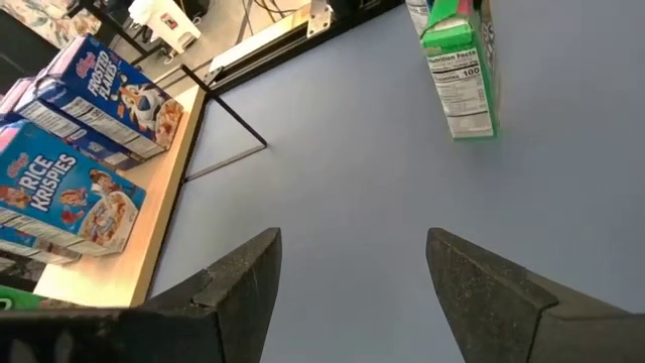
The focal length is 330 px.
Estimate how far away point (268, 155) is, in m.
0.524
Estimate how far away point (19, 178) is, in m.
0.258
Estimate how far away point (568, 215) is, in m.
0.272
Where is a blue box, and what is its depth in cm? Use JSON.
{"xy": [99, 90], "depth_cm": 32.4}
